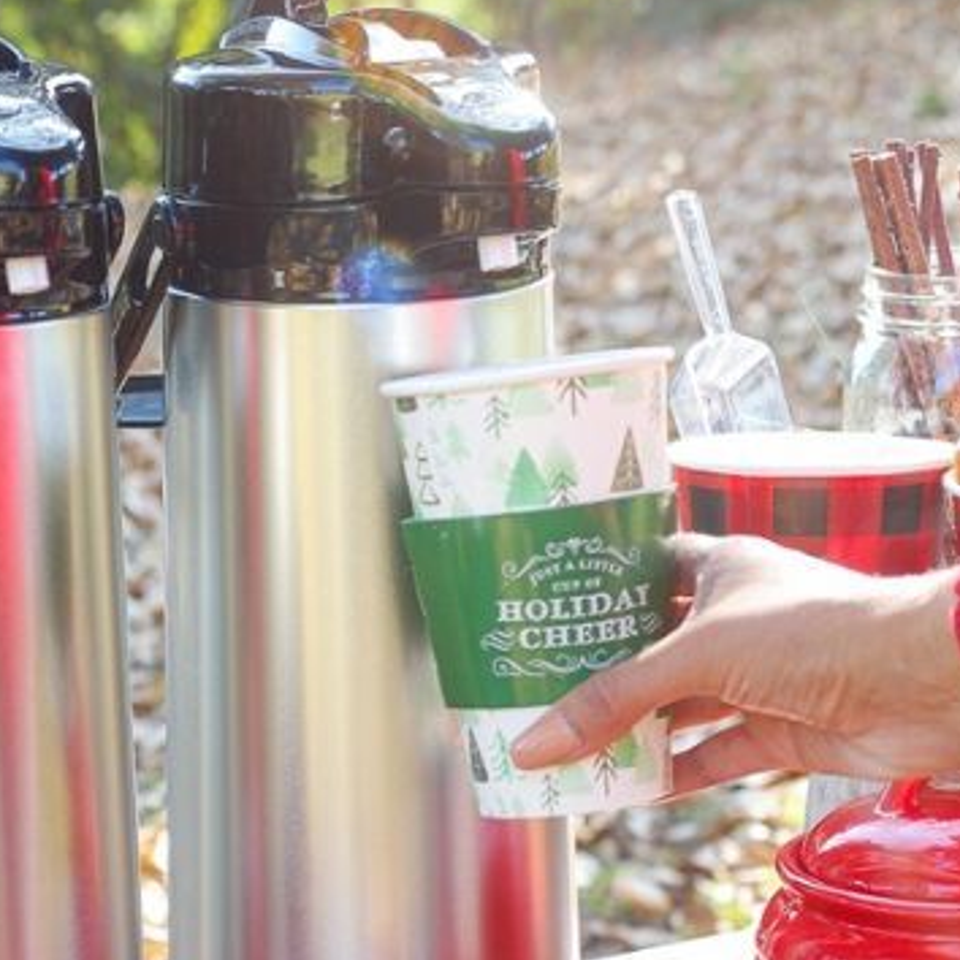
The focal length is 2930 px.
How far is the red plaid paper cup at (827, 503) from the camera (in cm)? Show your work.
Endpoints: (674, 492), (946, 510)
Actual span ≈ 12.2 cm
Apparent span = sqrt((946 - 674)^2 + (510 - 492)^2) = 273 px
Distance from the camera = focal length * actual span / apparent span = 2930 * 12.2 / 273 = 130.9 cm
